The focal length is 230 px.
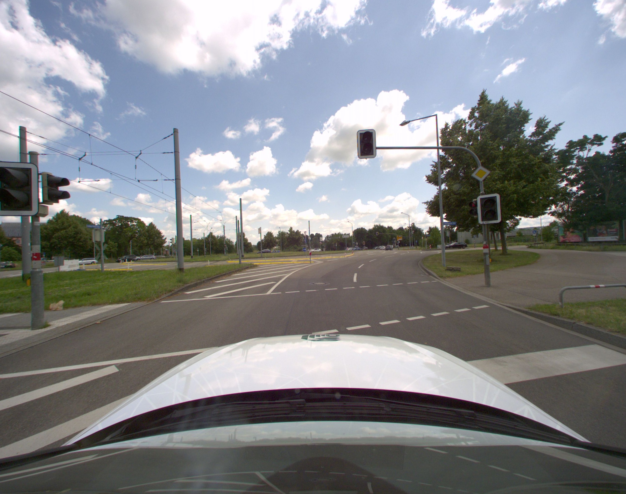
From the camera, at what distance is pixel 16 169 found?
174 inches

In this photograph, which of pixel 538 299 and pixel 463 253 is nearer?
pixel 538 299

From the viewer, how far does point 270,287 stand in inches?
350

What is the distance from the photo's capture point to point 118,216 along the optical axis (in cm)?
6946

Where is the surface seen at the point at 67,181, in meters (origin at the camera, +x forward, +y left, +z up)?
(4.89, 5.22, 1.31)

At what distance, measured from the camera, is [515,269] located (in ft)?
39.9

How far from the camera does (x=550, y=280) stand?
849cm

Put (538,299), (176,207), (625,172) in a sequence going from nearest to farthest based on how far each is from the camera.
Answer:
(538,299) < (176,207) < (625,172)

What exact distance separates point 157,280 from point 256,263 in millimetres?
10822

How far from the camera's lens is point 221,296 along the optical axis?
728 cm

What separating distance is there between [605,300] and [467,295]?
8.73 feet

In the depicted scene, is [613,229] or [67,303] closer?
[67,303]

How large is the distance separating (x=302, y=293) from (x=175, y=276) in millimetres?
7398

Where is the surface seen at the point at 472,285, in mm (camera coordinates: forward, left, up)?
(8450, -5592, -1434)

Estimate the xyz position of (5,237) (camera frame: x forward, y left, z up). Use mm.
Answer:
(47581, 63305, 1674)

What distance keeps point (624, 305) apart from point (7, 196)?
12.2 metres

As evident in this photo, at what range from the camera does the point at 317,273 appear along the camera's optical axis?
41.8 feet

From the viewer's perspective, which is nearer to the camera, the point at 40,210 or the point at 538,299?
the point at 40,210

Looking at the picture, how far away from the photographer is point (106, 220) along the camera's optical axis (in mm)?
76865

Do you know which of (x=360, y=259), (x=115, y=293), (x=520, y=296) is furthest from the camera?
(x=360, y=259)

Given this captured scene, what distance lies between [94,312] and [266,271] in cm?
891

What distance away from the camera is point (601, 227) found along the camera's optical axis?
33397mm

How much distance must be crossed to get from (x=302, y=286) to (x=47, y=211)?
22.3ft
